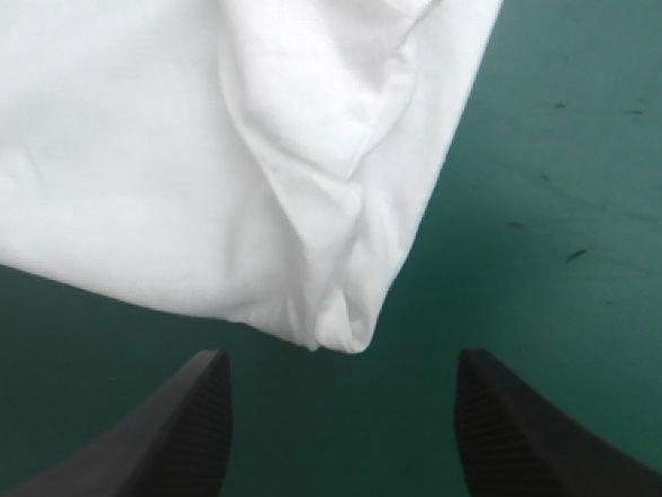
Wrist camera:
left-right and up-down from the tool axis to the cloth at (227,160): left: 33 millimetres; up: 38 millimetres
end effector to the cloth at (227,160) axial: 59 millimetres
